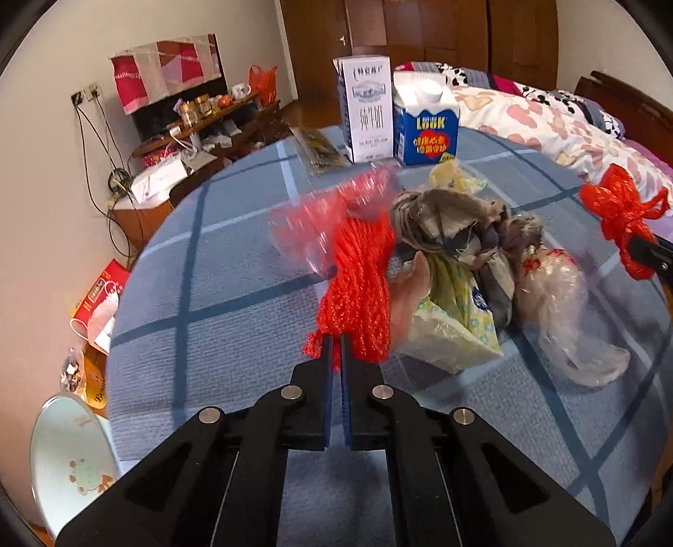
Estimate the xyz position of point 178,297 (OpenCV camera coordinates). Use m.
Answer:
(-0.127, 0.019, 0.183)

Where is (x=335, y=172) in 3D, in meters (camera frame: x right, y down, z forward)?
(-0.001, -0.117, 0.290)

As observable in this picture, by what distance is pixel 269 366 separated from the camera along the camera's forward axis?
14.4cm

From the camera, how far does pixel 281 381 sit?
0.452ft

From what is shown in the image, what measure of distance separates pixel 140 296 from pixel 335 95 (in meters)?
3.954

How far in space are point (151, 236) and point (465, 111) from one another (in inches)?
54.02

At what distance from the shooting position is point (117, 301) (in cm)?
71.9

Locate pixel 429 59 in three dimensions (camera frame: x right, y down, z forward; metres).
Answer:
(1.064, -2.462, 2.128)

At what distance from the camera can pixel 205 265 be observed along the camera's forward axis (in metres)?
0.206

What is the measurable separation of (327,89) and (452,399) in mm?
4060

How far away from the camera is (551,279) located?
0.376 ft

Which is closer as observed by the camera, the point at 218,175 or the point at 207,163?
the point at 218,175

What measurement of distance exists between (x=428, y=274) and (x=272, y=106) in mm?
2060

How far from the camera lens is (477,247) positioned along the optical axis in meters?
0.116

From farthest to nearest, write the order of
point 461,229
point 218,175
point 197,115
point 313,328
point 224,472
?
point 197,115
point 218,175
point 313,328
point 461,229
point 224,472

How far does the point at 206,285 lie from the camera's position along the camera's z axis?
19.0cm

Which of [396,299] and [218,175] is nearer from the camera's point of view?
[396,299]

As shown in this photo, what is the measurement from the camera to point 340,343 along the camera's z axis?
0.374 ft

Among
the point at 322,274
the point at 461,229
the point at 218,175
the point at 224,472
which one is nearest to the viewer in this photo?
the point at 224,472

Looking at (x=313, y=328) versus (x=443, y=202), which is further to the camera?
(x=313, y=328)

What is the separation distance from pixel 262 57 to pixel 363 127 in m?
3.173

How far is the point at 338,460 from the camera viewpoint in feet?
0.346

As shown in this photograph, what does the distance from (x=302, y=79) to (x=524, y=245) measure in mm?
4146
